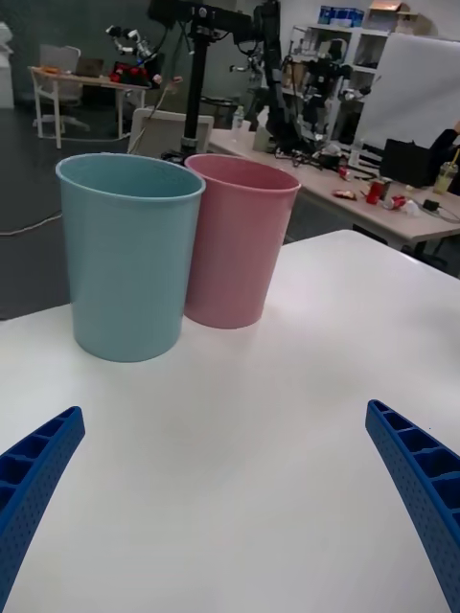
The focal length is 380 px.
Work out how far the light blue bin at (124, 259) is from the camera's viewpoint. Use millimeters.
Maybe 399 millimetres.
Quick one: is the light blue bin at (124, 259) under 200 millimetres wide?
Yep
real length of the light blue bin at (124, 259) (millimeters)?
Looks like 267 millimetres.
What depth does the camera see the pink bin at (239, 238) at (millimeters)?
It's 493 millimetres away.
